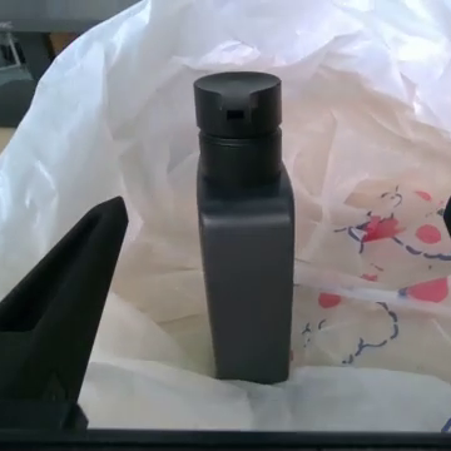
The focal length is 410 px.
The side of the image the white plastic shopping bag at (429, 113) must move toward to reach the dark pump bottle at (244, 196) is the left.
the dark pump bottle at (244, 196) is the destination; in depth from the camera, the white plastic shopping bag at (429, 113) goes closer
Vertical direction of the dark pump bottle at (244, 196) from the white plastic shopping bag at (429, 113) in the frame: down
